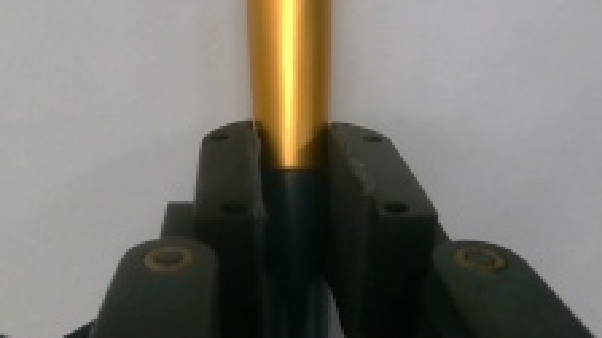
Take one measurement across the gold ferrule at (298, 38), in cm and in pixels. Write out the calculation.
Real span ≈ 1.4 cm
Edge pixels: (248, 38), (329, 38)
Apparent span = 329 - 248 = 81 px
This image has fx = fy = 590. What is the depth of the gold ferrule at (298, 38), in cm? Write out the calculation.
Distance = focal length × real span / apparent span = 590 × 1.4 / 81 = 10.2 cm
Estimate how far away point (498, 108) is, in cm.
11.4
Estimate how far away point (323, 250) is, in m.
0.104
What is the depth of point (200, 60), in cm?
11.4
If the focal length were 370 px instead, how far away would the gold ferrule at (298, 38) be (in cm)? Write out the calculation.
Distance = focal length × real span / apparent span = 370 × 1.4 / 81 = 6.4 cm
